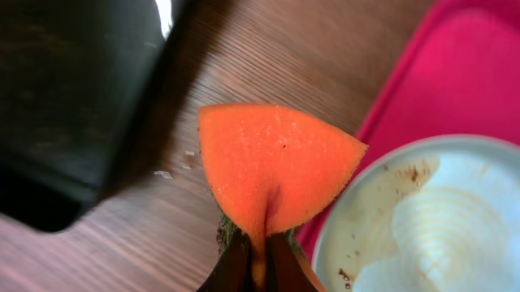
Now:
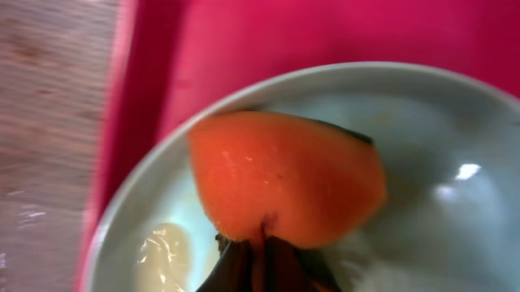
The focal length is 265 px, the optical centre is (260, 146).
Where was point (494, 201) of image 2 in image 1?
out of view
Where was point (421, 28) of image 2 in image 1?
[504, 124]
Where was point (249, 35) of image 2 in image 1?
[419, 104]
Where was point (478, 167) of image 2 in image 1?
out of view
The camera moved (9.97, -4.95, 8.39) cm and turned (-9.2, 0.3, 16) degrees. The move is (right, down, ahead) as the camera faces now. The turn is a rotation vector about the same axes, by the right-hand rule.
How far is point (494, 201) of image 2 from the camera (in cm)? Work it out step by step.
Match in image 1: out of view, so can't triangulate
Estimated depth ~ 10.2 cm
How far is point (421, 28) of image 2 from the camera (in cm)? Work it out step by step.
Match in image 1: (504, 124)
Lens distortion: small
With the camera's turn undone = (504, 124) rotated by (9.2, -0.3, -16) degrees = (491, 11)
Parallax in x = 491 - 421 = 70 px
Pixels from centre = 491 - 260 = 231 px
Depth = (focal length * move right - pixels from centre * move ahead) / parallax = (265 * 9.97 - 231 * 8.39) / 70 = (2642.05 - 1938.09) / 70 = 703.96 / 70 = 10.1 cm
